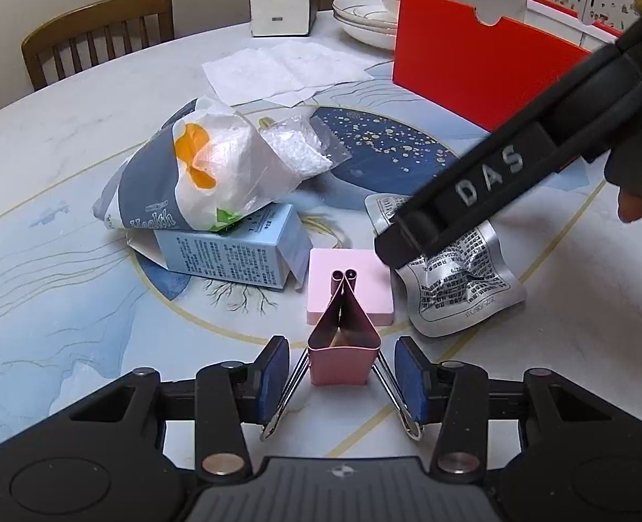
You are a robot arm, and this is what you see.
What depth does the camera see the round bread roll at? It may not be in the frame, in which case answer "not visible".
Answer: not visible
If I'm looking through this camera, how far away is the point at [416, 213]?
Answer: Around 115 mm
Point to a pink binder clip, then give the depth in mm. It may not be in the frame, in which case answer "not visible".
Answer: [344, 348], 137 mm
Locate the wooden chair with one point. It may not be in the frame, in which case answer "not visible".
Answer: [99, 19]
